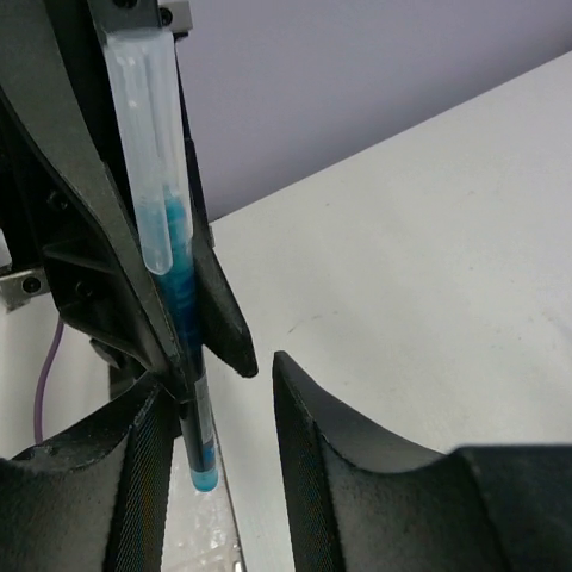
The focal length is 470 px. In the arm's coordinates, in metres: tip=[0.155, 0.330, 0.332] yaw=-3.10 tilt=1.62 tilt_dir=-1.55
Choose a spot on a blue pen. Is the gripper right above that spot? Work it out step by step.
Blue pen: pixel (159, 131)
Where the gripper would land: (226, 349)
Gap right in the picture: about 0.007 m (measured in the arm's xy plane; from this camera angle, the point appears left of the landing spot)
Gap up in the picture: about 0.025 m
Picture right, in the arm's axes = (cos(yaw), sin(yaw)) = (cos(-3.10), sin(-3.10)) = (-0.999, -0.042)
Picture up, in the arm's axes = (-sin(yaw), cos(yaw)) = (0.042, -0.999)
Move = gap right * picture right + gap up * picture up = 0.007 * (-0.999, -0.042) + 0.025 * (0.042, -0.999) = (-0.006, -0.025) m
Target = tip + move = (0.155, 0.330) + (-0.006, -0.025) = (0.149, 0.305) m
Distance to move = sqrt((-0.006)^2 + (-0.025)^2) = 0.026 m
Lined up (within 0.02 m)? 0.026 >= 0.02, so no
